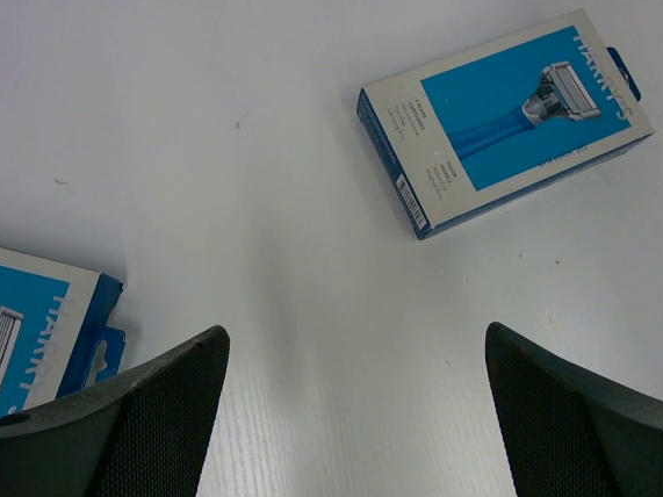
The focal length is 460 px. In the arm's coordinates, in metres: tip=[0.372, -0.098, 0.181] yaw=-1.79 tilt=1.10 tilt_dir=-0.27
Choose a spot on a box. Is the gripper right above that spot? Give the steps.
Box: pixel (473, 129)
Where the gripper would land: (333, 357)
Offset right in the image ~ 0.096 m
Offset up in the image ~ 0.155 m
Image right, in the arm's axes = (cos(yaw), sin(yaw)) = (cos(-1.79), sin(-1.79)) = (-0.217, -0.976)
Image up, in the arm's axes = (-sin(yaw), cos(yaw)) = (0.976, -0.217)
Move = offset right * image right + offset up * image up = 0.096 * (-0.217, -0.976) + 0.155 * (0.976, -0.217) = (0.130, -0.127) m
Target = tip + move = (0.372, -0.098) + (0.130, -0.127) = (0.502, -0.225) m
Length of the move = sqrt(0.130**2 + (-0.127)**2) = 0.182 m
Lined up (within 0.02 m)? 0.182 >= 0.02, so no
